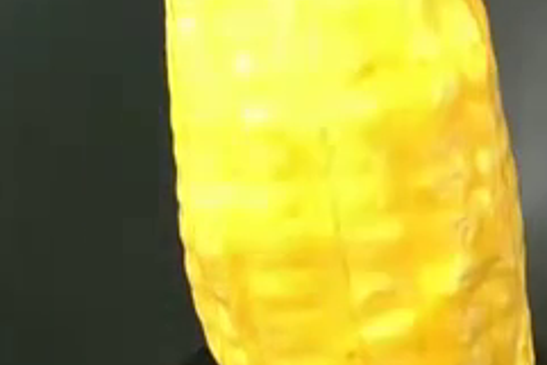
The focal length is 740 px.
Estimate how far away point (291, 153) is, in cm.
7.2
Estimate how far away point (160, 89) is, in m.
0.23
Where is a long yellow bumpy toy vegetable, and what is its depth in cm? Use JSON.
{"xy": [346, 168], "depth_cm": 7.1}
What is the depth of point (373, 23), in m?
0.07
